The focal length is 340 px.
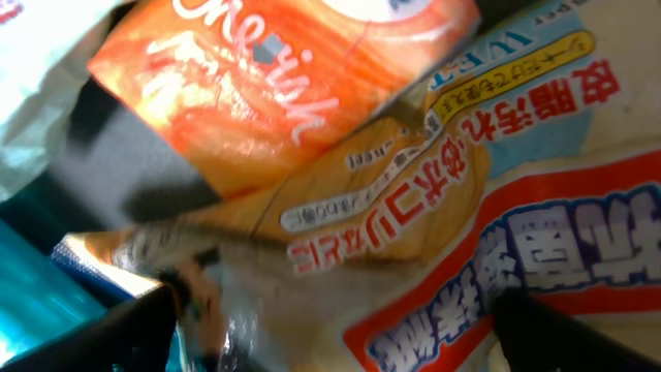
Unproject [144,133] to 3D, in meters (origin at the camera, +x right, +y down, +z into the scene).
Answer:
(-0.058, -0.016, 0.102)

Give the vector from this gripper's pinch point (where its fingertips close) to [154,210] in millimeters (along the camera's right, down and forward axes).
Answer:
(-59, -26, 17)

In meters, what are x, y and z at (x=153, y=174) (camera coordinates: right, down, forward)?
(-0.058, -0.004, 0.107)

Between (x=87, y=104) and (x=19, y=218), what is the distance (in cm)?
4.1

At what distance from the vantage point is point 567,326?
70 mm

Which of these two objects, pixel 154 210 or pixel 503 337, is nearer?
pixel 503 337

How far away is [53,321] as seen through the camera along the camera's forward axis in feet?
0.324

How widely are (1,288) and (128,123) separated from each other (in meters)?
0.057

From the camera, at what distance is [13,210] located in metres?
0.101

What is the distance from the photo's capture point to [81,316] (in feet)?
0.341

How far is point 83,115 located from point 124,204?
30 mm

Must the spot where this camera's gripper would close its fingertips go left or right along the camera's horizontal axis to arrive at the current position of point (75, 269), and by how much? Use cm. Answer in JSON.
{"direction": "left", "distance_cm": 8.3}

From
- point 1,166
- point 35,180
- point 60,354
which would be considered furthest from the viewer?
point 35,180

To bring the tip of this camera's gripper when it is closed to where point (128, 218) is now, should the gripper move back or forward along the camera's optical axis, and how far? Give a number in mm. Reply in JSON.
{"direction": "forward", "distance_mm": 18}

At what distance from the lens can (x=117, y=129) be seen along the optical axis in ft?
0.335

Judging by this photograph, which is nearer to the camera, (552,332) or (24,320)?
(552,332)

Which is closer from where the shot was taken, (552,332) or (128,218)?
(552,332)

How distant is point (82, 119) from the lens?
0.102 m

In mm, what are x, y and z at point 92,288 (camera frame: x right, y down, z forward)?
(-79, 34, 109)

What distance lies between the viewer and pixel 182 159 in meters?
0.105

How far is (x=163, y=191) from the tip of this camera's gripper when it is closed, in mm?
65

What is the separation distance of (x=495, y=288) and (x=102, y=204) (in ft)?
0.402

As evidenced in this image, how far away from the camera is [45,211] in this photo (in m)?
0.108

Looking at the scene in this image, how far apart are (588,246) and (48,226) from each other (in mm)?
155

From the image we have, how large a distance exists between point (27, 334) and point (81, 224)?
3.5 cm

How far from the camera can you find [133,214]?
4.44 inches

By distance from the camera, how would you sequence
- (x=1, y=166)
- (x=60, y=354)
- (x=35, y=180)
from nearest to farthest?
1. (x=60, y=354)
2. (x=1, y=166)
3. (x=35, y=180)
